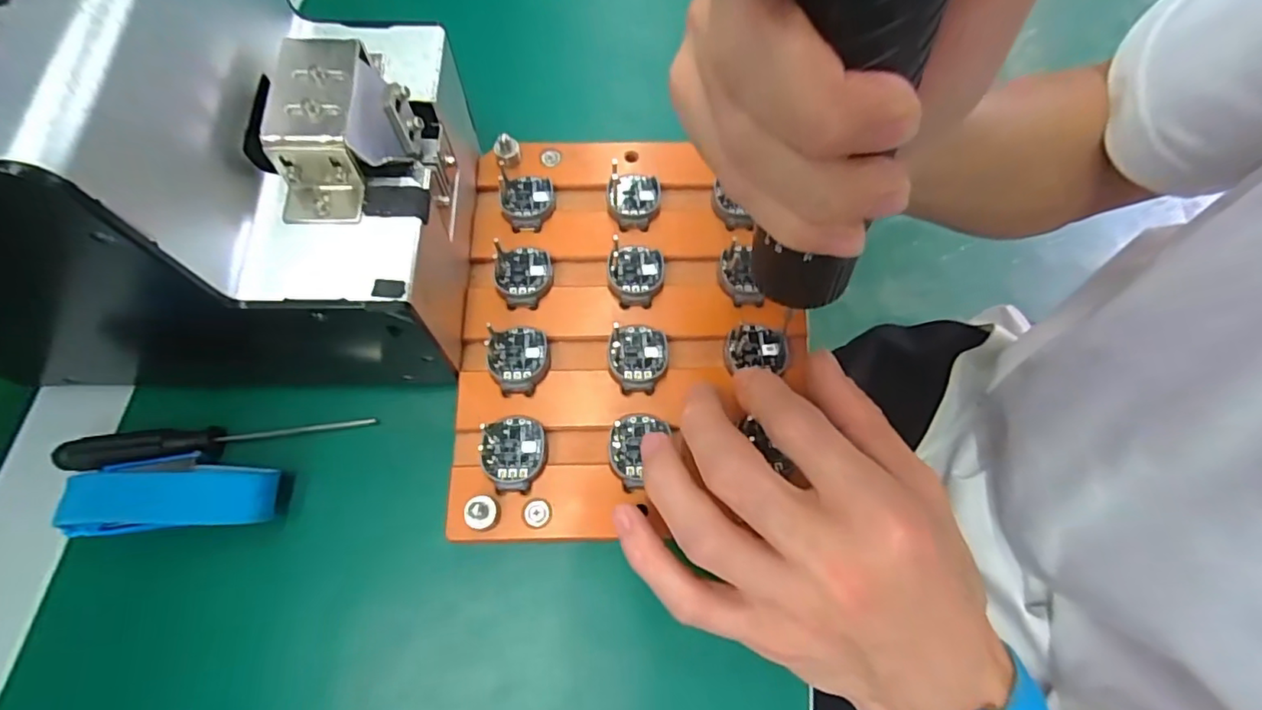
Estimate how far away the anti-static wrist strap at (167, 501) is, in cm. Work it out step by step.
Endpoints: (57, 505), (281, 487)
Physical span: about 8.5 cm
Apparent span = sqrt((281 - 57)^2 + (505 - 487)^2) = 225 px
Focal length: about 580 px
Depth = focal length * physical span / apparent span = 580 * 8.5 / 225 = 21.9 cm
